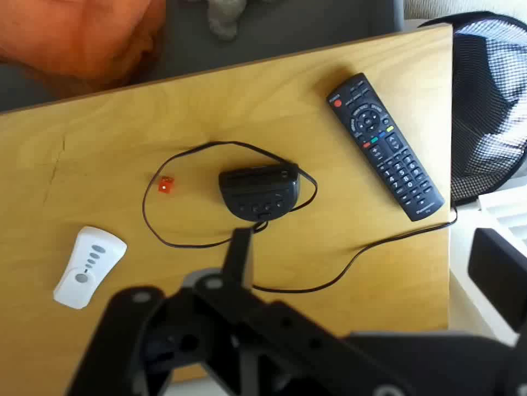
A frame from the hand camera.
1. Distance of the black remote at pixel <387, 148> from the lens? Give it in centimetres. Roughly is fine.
51 cm
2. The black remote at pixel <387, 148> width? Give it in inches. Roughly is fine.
2 in
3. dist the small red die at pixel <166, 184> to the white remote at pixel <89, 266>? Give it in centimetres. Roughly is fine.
16 cm
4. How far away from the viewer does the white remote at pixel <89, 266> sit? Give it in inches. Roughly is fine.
22 in
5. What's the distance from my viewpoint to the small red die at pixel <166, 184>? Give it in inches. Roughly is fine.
21 in
